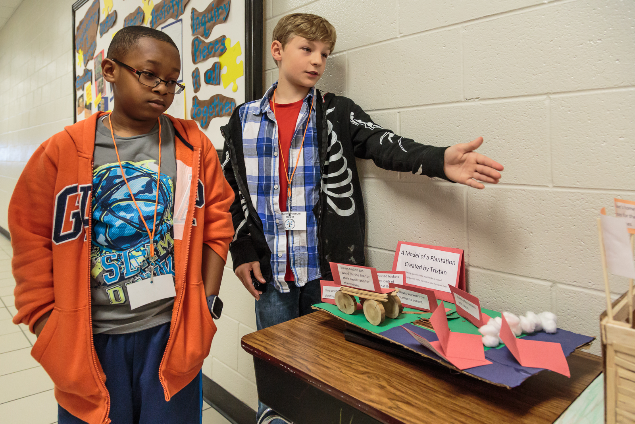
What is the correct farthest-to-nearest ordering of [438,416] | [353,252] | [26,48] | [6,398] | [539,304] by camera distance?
1. [26,48]
2. [6,398]
3. [353,252]
4. [539,304]
5. [438,416]

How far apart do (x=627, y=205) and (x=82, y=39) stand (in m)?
3.51

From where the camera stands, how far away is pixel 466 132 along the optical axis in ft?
3.47

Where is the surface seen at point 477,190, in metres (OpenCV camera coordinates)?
(0.43, -0.06, 1.04)

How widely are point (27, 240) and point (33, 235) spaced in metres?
0.01

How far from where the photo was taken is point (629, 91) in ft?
2.66

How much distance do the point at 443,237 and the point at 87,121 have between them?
1009 mm

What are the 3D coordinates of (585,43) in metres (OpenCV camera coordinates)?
(0.59, -0.37, 0.86)

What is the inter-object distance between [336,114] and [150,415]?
0.99m

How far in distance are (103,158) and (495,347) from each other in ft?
3.20

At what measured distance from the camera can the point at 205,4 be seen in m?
1.86

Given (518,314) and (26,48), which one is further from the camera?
(26,48)

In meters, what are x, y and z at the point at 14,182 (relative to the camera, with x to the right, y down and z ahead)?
(-3.99, -0.39, 5.11)

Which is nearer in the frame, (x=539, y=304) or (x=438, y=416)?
(x=438, y=416)

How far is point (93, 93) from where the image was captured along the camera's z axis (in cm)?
274

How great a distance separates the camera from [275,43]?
1.28 m

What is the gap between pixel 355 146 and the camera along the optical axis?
3.99ft

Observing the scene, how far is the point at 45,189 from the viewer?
888mm

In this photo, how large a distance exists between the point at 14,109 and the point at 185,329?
619 cm

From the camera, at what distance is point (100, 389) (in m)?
0.90

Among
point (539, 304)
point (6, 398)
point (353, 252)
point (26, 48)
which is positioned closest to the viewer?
point (539, 304)

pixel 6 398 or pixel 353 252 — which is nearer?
pixel 353 252

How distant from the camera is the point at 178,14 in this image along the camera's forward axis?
2035mm
